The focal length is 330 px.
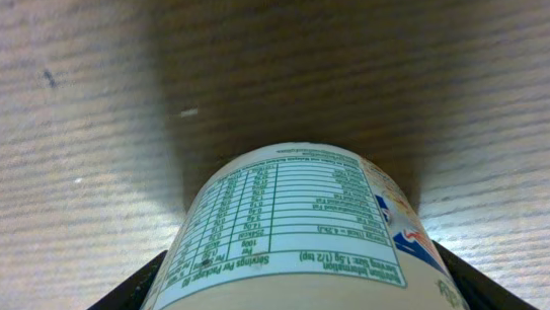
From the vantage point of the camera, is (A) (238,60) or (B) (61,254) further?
(B) (61,254)

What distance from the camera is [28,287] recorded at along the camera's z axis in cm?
12.7

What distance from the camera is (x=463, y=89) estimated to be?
81 mm

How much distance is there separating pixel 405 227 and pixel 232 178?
4.2 centimetres

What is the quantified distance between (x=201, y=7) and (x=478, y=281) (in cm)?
8.8

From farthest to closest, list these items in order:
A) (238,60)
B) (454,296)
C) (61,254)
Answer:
1. (61,254)
2. (238,60)
3. (454,296)

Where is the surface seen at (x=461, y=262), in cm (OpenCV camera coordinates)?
(4.4, 2.6, 7.5)

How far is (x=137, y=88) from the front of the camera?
0.089m

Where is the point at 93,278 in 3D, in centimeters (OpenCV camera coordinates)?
(-6.6, 4.5, 12.2)

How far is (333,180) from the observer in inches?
2.92

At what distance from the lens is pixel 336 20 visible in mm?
77

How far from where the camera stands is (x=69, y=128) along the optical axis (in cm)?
9.6

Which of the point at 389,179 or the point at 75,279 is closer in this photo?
the point at 389,179

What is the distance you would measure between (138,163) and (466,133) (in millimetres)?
93

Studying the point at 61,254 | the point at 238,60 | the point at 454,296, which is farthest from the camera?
the point at 61,254

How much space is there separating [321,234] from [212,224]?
2.4 centimetres

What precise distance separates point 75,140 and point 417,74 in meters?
0.097

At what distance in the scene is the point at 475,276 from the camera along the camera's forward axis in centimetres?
6.9

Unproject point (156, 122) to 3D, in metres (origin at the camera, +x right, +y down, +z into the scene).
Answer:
(-0.033, -0.009, 0.093)

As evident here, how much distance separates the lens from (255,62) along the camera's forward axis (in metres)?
0.083

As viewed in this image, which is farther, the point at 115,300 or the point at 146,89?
the point at 146,89

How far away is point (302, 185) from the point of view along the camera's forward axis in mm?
72

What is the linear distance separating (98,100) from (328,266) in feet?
0.250
